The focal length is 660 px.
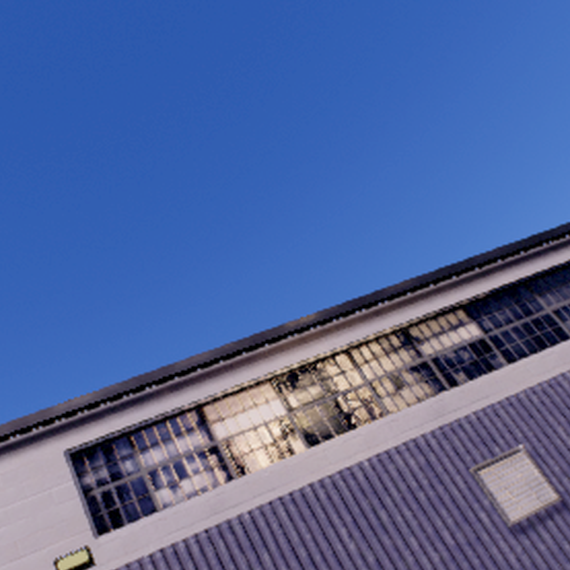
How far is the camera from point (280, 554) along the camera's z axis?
8685 millimetres

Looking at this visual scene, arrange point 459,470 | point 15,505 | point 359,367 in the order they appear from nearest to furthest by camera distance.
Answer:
point 15,505 < point 459,470 < point 359,367

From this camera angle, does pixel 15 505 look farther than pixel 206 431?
No

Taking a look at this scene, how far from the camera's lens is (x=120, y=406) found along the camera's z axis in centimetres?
1004

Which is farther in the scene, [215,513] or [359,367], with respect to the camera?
[359,367]

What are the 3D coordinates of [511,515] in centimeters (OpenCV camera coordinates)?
(332, 342, 932)

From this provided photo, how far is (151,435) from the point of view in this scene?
9.92m

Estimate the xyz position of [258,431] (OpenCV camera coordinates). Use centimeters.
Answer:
(-43, 235, 1011)

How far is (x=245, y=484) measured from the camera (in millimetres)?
9341

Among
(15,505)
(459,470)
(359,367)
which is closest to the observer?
(15,505)

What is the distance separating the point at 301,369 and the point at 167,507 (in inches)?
126

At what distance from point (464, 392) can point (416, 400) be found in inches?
30.8

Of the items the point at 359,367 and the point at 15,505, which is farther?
the point at 359,367

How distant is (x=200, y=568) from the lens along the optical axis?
8.47 meters

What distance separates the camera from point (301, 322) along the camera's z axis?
442 inches

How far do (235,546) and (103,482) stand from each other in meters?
2.21

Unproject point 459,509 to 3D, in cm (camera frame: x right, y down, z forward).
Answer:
(257, 334, 934)

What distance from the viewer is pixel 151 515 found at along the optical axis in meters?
8.97

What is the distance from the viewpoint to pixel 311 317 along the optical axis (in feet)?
37.1

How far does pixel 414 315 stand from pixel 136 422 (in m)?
5.15

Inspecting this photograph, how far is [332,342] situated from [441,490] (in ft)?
10.0

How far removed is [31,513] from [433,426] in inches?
242

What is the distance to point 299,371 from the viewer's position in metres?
10.9
